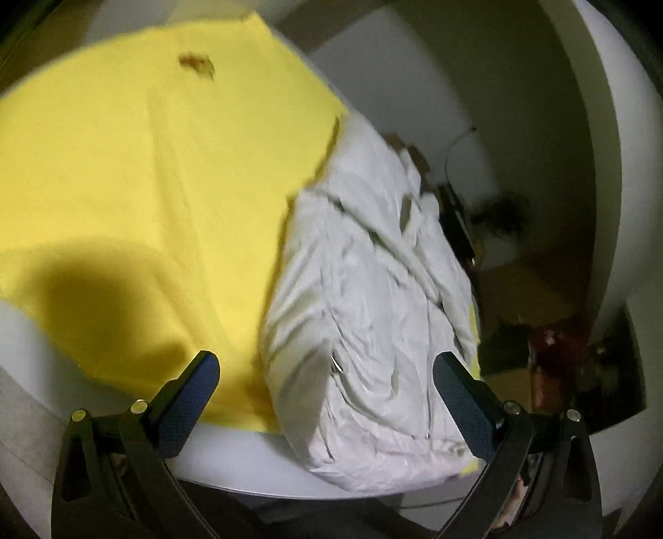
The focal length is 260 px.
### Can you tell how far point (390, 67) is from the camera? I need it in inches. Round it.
Roughly 50 inches from the viewpoint.

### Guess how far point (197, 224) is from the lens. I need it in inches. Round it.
Roughly 8 inches.

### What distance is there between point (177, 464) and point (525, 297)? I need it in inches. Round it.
Around 107 inches, point to point.

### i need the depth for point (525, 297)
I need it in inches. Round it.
Looks like 76 inches.

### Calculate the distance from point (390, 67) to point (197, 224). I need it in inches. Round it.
Estimated: 73 inches.

